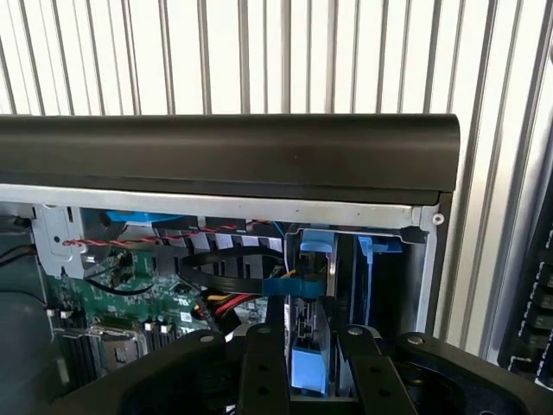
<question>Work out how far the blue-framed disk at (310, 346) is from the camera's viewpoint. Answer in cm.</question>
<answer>approximately 20.2 cm</answer>
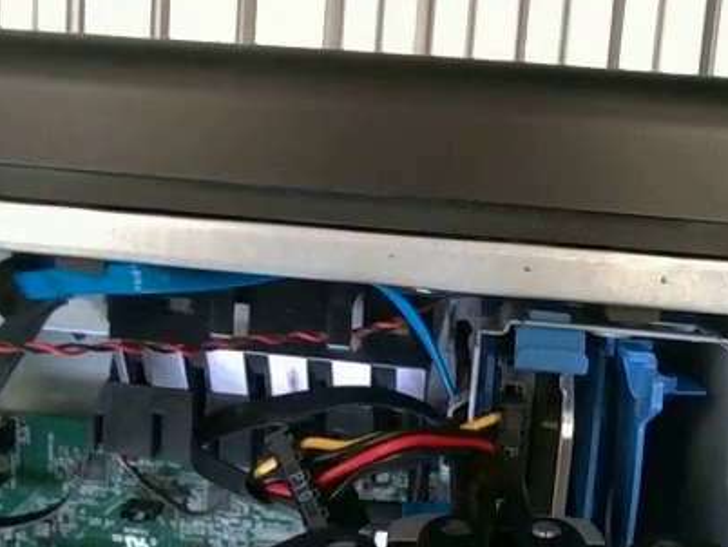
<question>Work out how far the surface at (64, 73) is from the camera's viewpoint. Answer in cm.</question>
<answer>approximately 15.9 cm</answer>
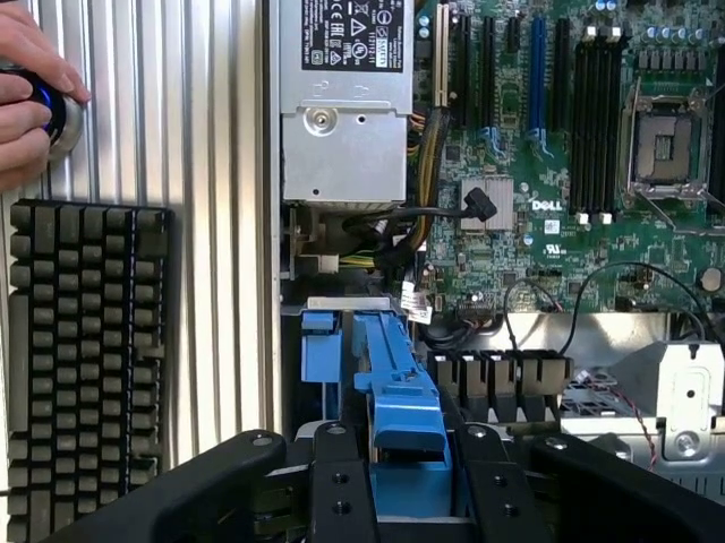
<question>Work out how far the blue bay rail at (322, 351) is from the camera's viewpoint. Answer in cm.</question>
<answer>approximately 24.5 cm</answer>
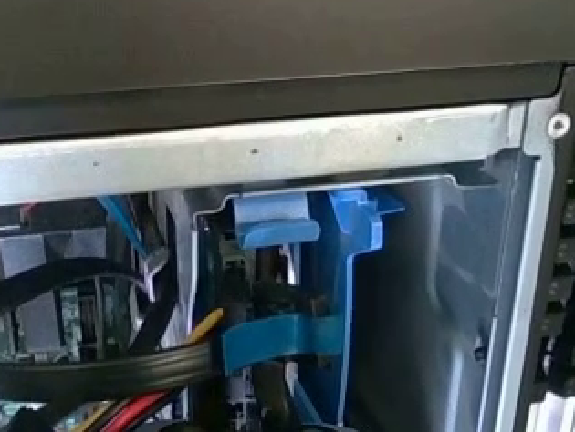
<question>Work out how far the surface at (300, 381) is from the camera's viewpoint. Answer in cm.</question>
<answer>approximately 21.9 cm</answer>
